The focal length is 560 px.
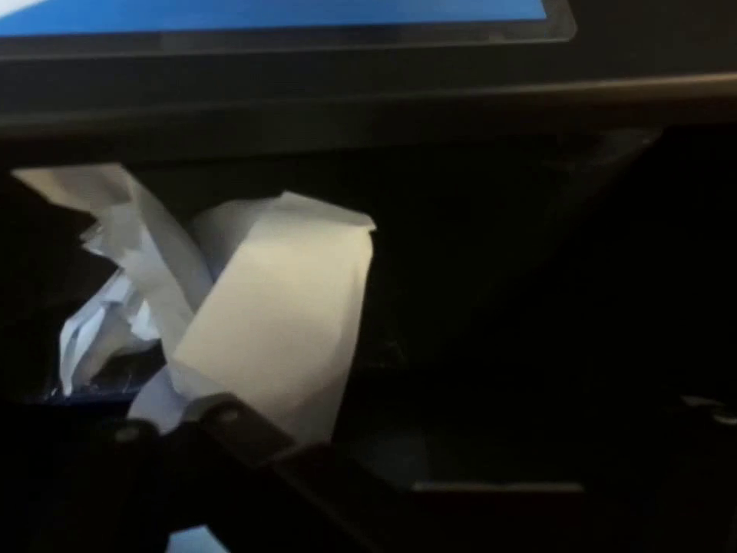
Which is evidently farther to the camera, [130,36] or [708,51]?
[708,51]

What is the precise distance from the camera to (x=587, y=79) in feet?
0.491

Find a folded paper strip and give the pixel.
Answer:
[282, 306]

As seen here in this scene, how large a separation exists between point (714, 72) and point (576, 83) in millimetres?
38

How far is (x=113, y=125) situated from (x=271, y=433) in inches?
3.24

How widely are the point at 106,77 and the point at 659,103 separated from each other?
143mm

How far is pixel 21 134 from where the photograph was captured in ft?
0.418

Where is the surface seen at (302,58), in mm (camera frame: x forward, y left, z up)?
(141, 17, 55)

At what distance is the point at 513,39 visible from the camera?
15.1cm

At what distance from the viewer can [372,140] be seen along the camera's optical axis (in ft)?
0.495

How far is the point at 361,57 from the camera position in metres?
0.143

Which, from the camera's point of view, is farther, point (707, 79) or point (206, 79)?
point (707, 79)

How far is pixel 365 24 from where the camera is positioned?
0.482 ft

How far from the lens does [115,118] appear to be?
5.13 inches

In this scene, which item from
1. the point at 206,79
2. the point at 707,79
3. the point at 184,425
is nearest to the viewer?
the point at 184,425

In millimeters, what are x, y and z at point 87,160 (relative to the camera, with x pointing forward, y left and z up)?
(137, 71, 29)

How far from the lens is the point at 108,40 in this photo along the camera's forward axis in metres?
0.135

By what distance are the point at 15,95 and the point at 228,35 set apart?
0.173 ft
